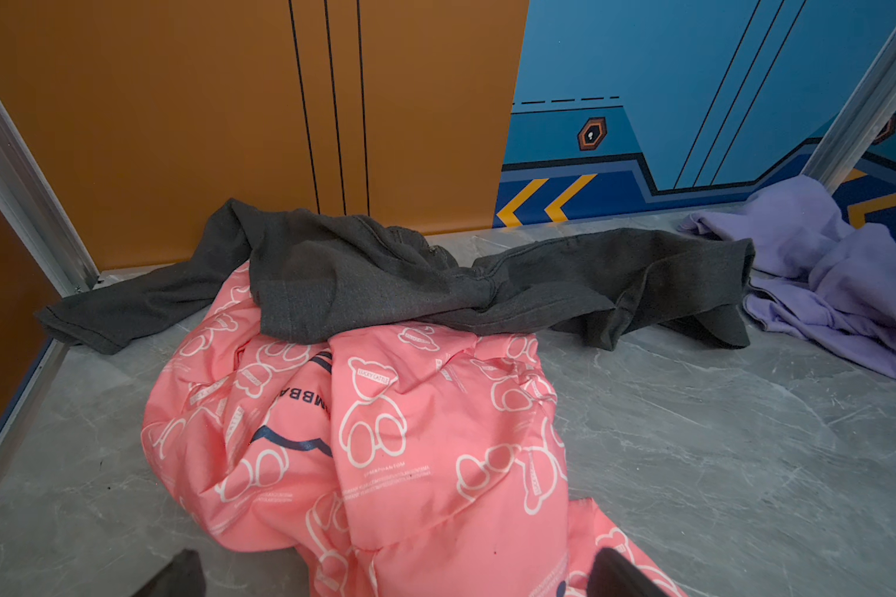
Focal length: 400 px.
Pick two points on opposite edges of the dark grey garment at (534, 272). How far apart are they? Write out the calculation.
Physical span: about 61.8 cm
Edge pixels: (140, 276), (749, 271)
Span in the image = sqrt((749 - 140)^2 + (276 - 271)^2) = 609 px
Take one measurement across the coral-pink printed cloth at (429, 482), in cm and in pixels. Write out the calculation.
Physical span: about 19.0 cm
Edge pixels: (310, 576), (551, 387)
Span in the image = sqrt((551 - 310)^2 + (576 - 387)^2) = 306 px
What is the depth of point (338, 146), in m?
0.517
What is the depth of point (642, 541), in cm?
30.3
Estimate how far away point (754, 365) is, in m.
0.428
